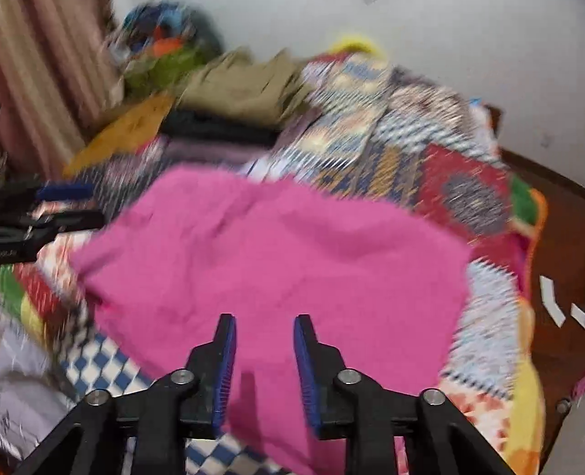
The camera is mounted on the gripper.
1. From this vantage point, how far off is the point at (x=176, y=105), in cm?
About 45.1 cm from the camera.
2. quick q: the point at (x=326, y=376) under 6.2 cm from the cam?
no
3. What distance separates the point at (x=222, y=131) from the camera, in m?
About 0.444 m.
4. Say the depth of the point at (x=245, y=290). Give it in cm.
Its depth is about 20.3 cm.
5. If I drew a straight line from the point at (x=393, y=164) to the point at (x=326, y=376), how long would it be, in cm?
About 36.2 cm apart.
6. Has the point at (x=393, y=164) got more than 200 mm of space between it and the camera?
yes
